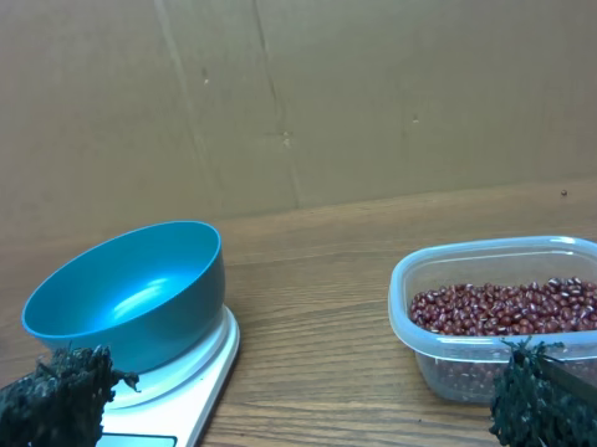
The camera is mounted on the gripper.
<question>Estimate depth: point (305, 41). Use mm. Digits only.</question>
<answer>545</answer>
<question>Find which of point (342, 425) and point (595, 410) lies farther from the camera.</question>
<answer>point (342, 425)</answer>
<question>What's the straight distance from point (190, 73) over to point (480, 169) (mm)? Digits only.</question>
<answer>444</answer>
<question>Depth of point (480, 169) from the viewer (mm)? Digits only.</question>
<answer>572</answer>
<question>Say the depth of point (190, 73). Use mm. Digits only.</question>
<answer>595</answer>
